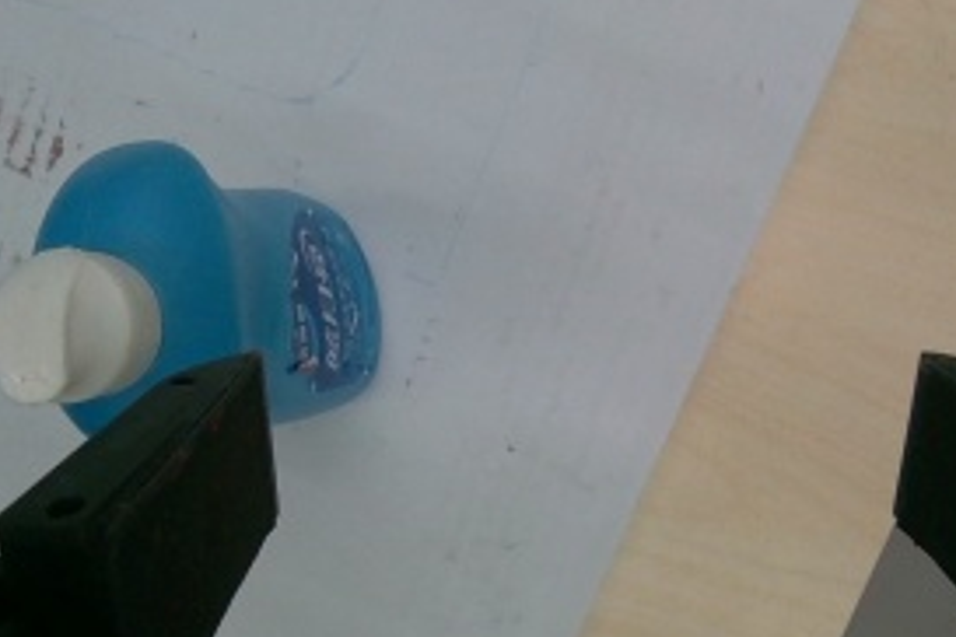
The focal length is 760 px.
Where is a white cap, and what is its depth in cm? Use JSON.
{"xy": [75, 316], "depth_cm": 15.6}
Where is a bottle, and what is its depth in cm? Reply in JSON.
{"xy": [183, 274], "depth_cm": 18.7}
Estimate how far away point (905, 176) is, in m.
0.344
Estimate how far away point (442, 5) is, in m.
0.340
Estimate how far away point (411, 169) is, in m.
0.344
